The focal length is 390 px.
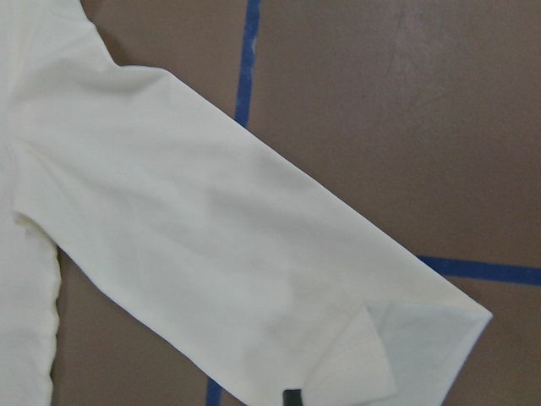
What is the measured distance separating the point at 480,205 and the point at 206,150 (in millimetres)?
177

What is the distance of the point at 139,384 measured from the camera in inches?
10.43

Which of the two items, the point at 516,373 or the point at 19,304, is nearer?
the point at 516,373

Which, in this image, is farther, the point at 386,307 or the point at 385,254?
the point at 385,254

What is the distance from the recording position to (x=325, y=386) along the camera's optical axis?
20.9 centimetres

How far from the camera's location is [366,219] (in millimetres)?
244

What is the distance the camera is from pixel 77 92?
0.291 m

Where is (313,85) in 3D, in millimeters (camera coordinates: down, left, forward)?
(-78, -28, 260)

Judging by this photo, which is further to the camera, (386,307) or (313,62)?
(313,62)

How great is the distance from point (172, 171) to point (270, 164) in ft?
0.225

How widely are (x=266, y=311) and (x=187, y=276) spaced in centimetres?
5.9

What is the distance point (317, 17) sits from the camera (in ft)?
0.863

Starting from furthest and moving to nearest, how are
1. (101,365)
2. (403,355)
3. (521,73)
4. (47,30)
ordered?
(47,30), (101,365), (521,73), (403,355)

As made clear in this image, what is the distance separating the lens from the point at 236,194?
10.34 inches

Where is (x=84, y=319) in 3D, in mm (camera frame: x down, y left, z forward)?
(84, 133, 278)

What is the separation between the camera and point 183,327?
10.31 inches

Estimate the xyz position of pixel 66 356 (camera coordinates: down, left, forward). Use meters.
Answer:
(0.110, 0.146, 0.277)

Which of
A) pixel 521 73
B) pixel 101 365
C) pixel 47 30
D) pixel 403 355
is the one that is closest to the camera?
pixel 403 355

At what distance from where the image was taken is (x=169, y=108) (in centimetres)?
27.7

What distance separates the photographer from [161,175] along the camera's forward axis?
0.272 m

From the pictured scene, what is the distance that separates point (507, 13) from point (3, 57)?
36.4 cm

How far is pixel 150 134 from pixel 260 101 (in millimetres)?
82

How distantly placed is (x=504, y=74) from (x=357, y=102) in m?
0.088
